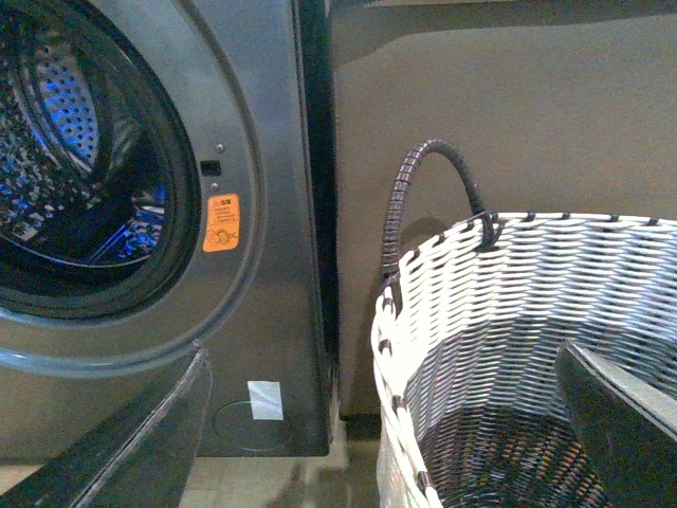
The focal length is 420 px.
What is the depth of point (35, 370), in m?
0.522
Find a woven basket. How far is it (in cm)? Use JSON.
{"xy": [550, 276], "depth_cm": 40.6}
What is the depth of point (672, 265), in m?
0.385
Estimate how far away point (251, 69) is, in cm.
34.1
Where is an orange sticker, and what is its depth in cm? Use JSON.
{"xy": [222, 222], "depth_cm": 41.7}
